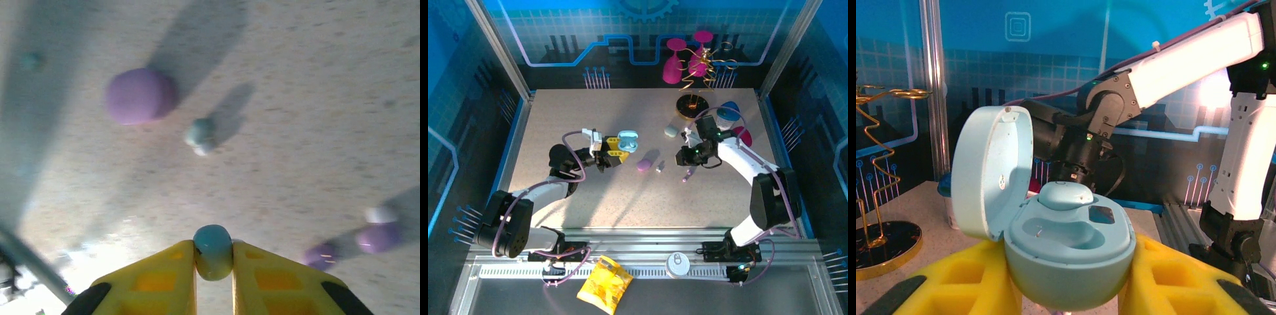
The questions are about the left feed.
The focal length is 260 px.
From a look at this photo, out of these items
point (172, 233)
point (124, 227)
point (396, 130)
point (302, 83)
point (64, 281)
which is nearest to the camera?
point (396, 130)

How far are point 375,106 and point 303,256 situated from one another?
10.4cm

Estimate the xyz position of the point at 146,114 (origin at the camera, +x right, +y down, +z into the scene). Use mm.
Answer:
(-48, -34, 191)

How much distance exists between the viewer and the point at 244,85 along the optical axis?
0.581 feet

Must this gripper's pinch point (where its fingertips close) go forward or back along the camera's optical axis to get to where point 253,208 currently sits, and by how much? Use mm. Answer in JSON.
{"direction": "forward", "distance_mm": 92}

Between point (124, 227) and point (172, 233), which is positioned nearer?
point (172, 233)

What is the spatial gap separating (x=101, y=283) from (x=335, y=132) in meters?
0.144

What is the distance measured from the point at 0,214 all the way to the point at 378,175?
0.494 metres

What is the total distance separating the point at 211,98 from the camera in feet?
0.626

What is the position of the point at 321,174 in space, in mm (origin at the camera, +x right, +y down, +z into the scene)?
(69, 9, 160)

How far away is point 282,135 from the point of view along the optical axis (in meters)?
0.169

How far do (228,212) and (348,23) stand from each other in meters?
0.143

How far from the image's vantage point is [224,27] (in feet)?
0.588

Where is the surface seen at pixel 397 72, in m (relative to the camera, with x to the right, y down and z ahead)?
(0.099, -0.047, 0.135)

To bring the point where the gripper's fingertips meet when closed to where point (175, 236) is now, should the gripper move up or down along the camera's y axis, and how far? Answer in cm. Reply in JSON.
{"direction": "down", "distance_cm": 3.2}

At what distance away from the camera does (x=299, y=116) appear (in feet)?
0.531

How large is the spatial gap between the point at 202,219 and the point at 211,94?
9.8cm

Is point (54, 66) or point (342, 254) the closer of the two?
point (342, 254)

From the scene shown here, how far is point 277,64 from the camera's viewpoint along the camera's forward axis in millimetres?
165

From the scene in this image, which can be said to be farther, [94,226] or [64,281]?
[64,281]

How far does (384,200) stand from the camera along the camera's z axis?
14.5 cm

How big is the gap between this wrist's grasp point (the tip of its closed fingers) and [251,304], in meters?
0.039

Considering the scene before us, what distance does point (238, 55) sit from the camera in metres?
0.176

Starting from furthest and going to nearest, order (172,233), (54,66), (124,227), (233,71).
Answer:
(54,66), (124,227), (172,233), (233,71)

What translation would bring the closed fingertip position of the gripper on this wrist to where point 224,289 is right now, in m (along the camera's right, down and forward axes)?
(0.010, 0.070, 0.112)

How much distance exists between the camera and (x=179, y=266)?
72 mm

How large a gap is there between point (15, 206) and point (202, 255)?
1.313ft
